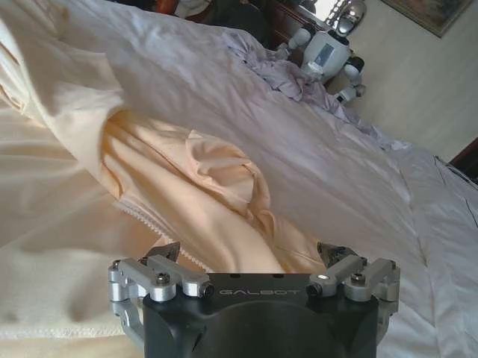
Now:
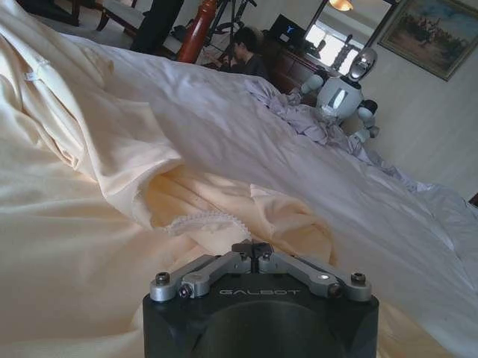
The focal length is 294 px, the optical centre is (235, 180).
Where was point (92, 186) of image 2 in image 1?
[42, 130]
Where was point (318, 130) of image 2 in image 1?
[293, 86]
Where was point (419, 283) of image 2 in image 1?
[358, 226]
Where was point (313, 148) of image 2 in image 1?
[285, 103]
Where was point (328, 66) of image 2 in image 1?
[322, 20]
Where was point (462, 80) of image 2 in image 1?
[456, 36]
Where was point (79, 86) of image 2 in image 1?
[25, 33]
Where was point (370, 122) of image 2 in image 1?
[356, 80]
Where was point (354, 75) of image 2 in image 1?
[342, 30]
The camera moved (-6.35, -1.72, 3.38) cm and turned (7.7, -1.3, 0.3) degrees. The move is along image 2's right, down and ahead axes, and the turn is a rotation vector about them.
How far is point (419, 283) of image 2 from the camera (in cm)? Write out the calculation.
Same point in image 1: (358, 226)
Lens distortion: small
With the camera's turn undone = (358, 226) rotated by (-7.7, 1.3, -0.3) degrees = (370, 268)
Shift in x = 370 − 419 = -49 px
Pixels from centre = 370 − 235 = 135 px
Depth = (focal length × move right − pixels from centre × move ahead) / shift = (294 × (-6.35) − 135 × 3.38) / (-49) = (-1866.9 − 456.3) / (-49) = -2323.2 / (-49) = 47.4 cm
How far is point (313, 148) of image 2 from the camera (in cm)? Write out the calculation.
Same point in image 1: (285, 103)
Lens distortion: small
With the camera's turn undone = (285, 103) rotated by (-7.7, 1.3, -0.3) degrees = (290, 144)
Shift in x = 290 − 313 = -23 px
Pixels from centre = 290 − 235 = 55 px
Depth = (focal length × move right − pixels from centre × move ahead) / shift = (294 × (-6.35) − 55 × 3.38) / (-23) = (-1866.9 − 185.9) / (-23) = -2052.8 / (-23) = 89.3 cm
